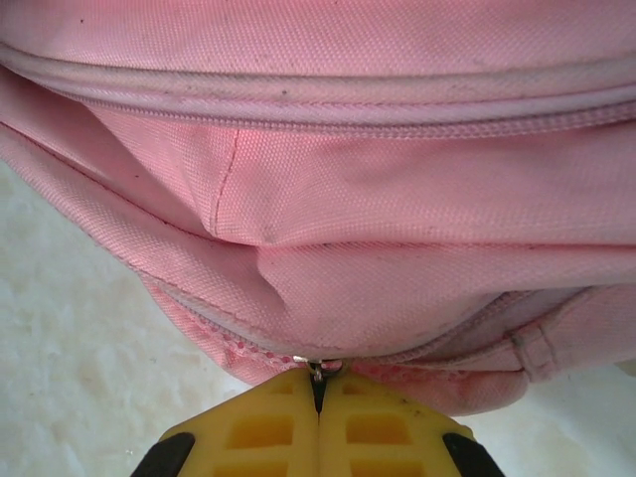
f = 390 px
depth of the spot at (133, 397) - 20.0 centimeters
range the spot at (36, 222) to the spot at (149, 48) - 21.3 centimeters
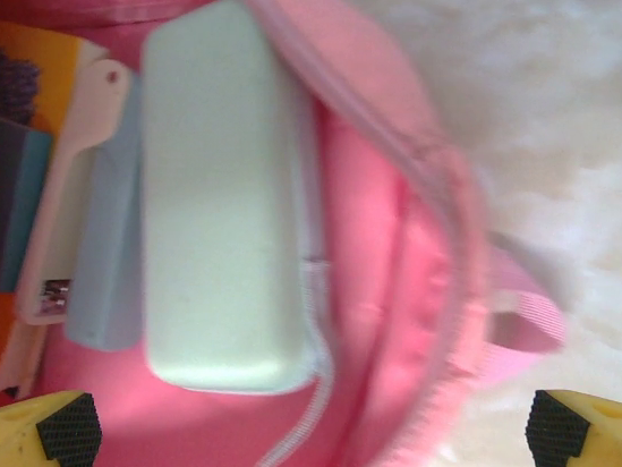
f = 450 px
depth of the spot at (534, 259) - 20.0 centimeters
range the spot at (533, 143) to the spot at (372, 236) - 8.5 centimeters
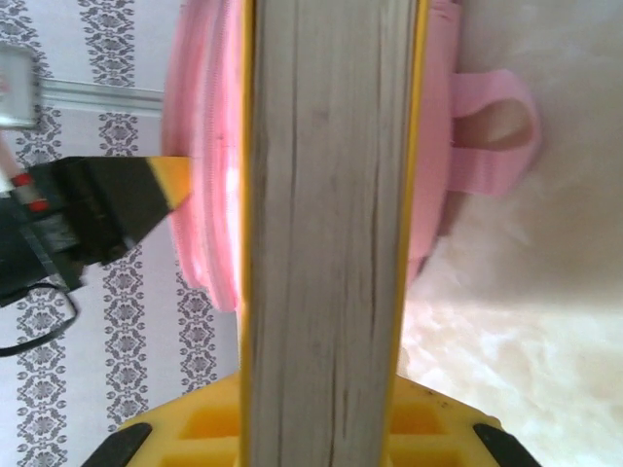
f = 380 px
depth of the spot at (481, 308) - 21.8 centimeters
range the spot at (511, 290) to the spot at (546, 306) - 2.0 centimeters
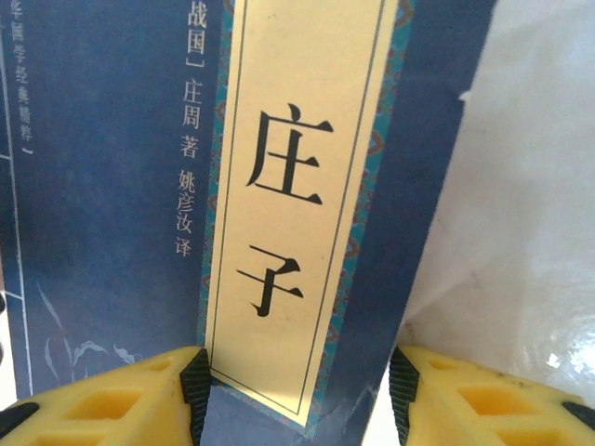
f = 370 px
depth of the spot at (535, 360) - 8.2 centimeters
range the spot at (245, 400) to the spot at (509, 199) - 7.7 centimeters
